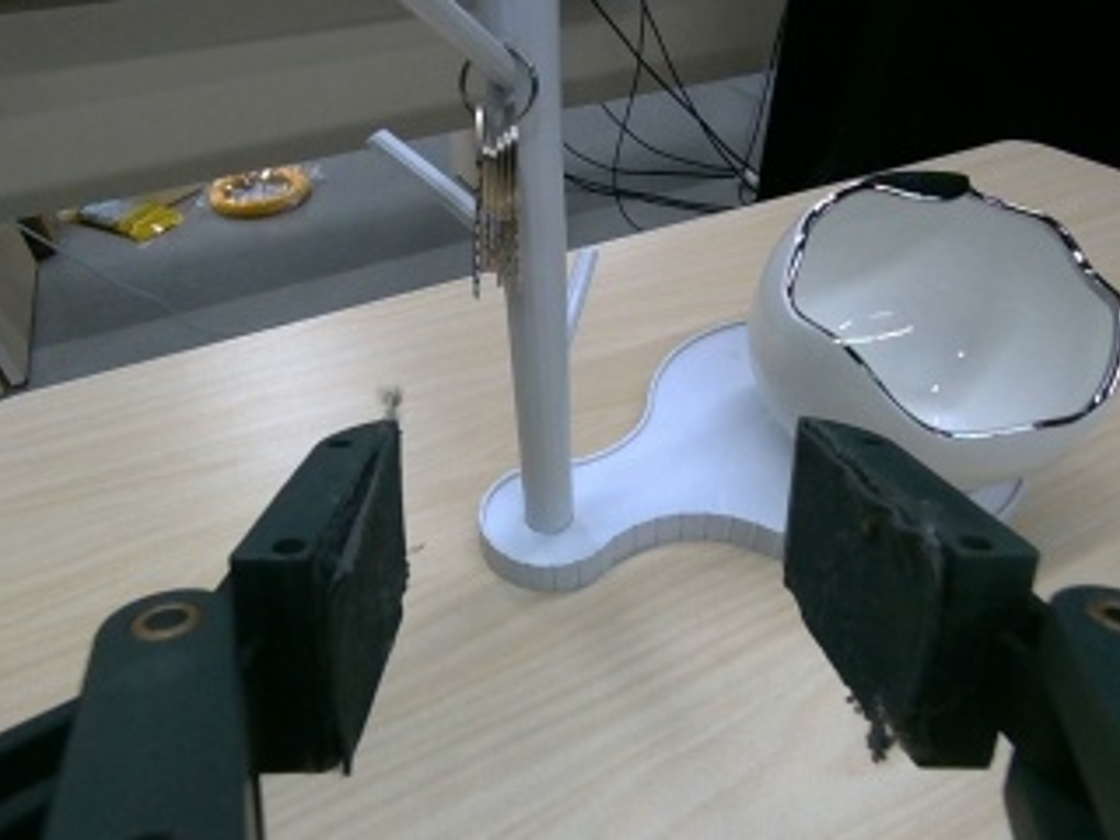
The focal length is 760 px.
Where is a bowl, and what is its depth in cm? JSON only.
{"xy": [939, 323], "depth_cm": 34.0}
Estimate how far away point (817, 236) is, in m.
0.319
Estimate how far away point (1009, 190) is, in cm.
56.6
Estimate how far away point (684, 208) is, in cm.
178.5
